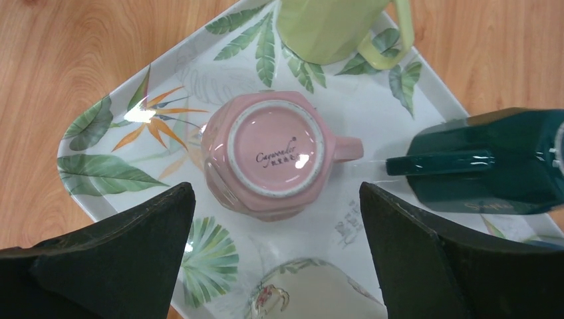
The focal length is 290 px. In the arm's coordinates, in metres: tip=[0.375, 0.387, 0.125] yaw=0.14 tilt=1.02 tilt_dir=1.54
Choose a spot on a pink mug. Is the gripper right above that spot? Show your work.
Pink mug: pixel (273, 149)
Going straight down, the gripper lands at: (267, 192)
Offset right in the image ≈ -0.001 m
Offset up in the image ≈ 0.020 m
Image right, in the arm's axes = (cos(yaw), sin(yaw)) = (cos(0.14), sin(0.14)) = (0.990, 0.140)
Image up, in the arm's axes = (-sin(yaw), cos(yaw)) = (-0.140, 0.990)
Move = offset right * image right + offset up * image up = -0.001 * (0.990, 0.140) + 0.020 * (-0.140, 0.990) = (-0.004, 0.020) m
New position = tip + move = (0.375, 0.387) + (-0.004, 0.020) = (0.371, 0.407) m
Distance to move = sqrt((-0.004)^2 + 0.020^2) = 0.02040 m
Lined up (within 0.02 m)? 0.02040 >= 0.02, so no
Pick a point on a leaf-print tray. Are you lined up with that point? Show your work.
Leaf-print tray: pixel (130, 154)
Going straight down, the gripper lands at: (267, 192)
Offset right in the image ≈ -0.092 m
Offset up in the image ≈ 0.030 m
Image right, in the arm's axes = (cos(yaw), sin(yaw)) = (cos(0.14), sin(0.14)) = (0.990, 0.140)
Image up, in the arm's axes = (-sin(yaw), cos(yaw)) = (-0.140, 0.990)
Move = offset right * image right + offset up * image up = -0.092 * (0.990, 0.140) + 0.030 * (-0.140, 0.990) = (-0.095, 0.017) m
New position = tip + move = (0.375, 0.387) + (-0.095, 0.017) = (0.280, 0.404) m
Distance to move = sqrt((-0.095)^2 + 0.017^2) = 0.097 m
Lined up (within 0.02 m)? 0.097 >= 0.02, so no
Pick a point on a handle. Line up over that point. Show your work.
Handle: pixel (463, 161)
Going straight down, the gripper lands at: (267, 192)
Offset right in the image ≈ 0.141 m
Offset up in the image ≈ 0.020 m
Image right, in the arm's axes = (cos(yaw), sin(yaw)) = (cos(0.14), sin(0.14)) = (0.990, 0.140)
Image up, in the arm's axes = (-sin(yaw), cos(yaw)) = (-0.140, 0.990)
Move = offset right * image right + offset up * image up = 0.141 * (0.990, 0.140) + 0.020 * (-0.140, 0.990) = (0.137, 0.040) m
New position = tip + move = (0.375, 0.387) + (0.137, 0.040) = (0.512, 0.427) m
Distance to move = sqrt(0.137^2 + 0.040^2) = 0.143 m
Lined up to begin with (within 0.02 m)? 0.143 >= 0.02, so no
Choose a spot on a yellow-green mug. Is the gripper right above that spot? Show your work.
Yellow-green mug: pixel (324, 26)
Going straight down, the gripper lands at: (267, 192)
Offset right in the image ≈ 0.050 m
Offset up in the image ≈ 0.121 m
Image right, in the arm's axes = (cos(yaw), sin(yaw)) = (cos(0.14), sin(0.14)) = (0.990, 0.140)
Image up, in the arm's axes = (-sin(yaw), cos(yaw)) = (-0.140, 0.990)
Move = offset right * image right + offset up * image up = 0.050 * (0.990, 0.140) + 0.121 * (-0.140, 0.990) = (0.033, 0.127) m
New position = tip + move = (0.375, 0.387) + (0.033, 0.127) = (0.408, 0.514) m
Distance to move = sqrt(0.033^2 + 0.127^2) = 0.131 m
Lined up (within 0.02 m)? 0.131 >= 0.02, so no
